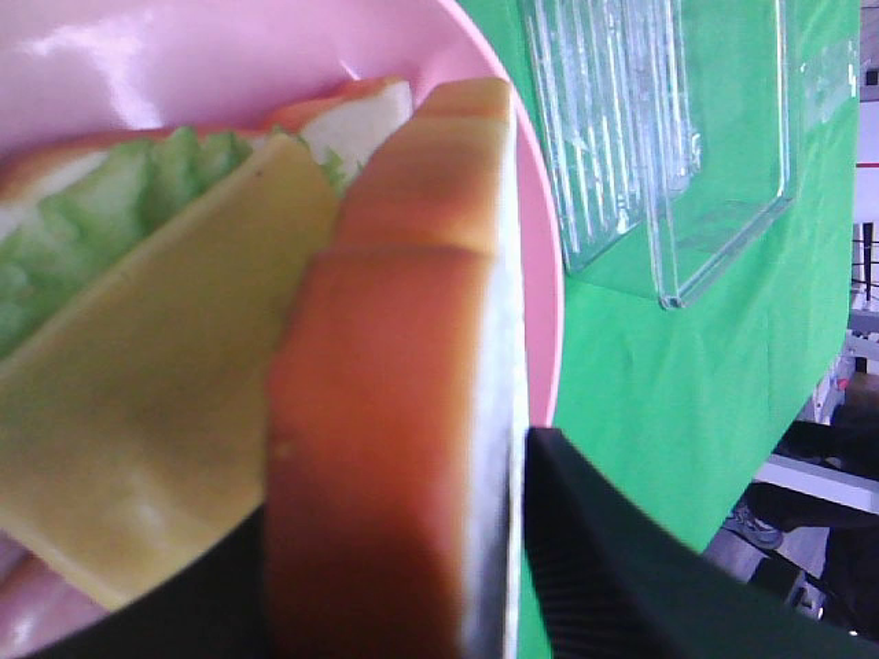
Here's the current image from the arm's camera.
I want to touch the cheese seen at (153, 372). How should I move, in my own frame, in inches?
left 2.0 in / up 0.7 in / forward 0.3 in
